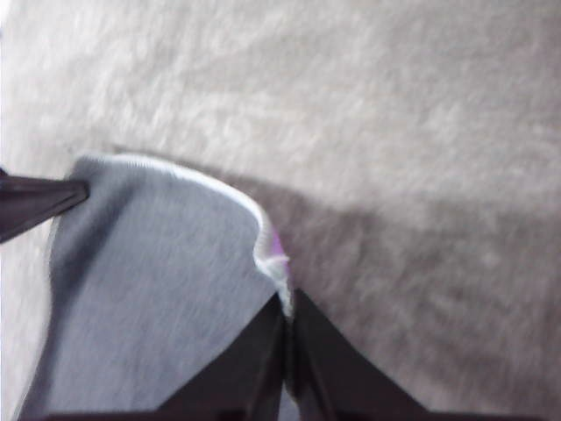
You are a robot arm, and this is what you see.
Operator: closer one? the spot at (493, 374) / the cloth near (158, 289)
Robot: spot at (493, 374)
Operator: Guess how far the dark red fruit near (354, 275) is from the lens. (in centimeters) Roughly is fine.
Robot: not in this picture
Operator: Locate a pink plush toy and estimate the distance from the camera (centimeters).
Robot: not in the image
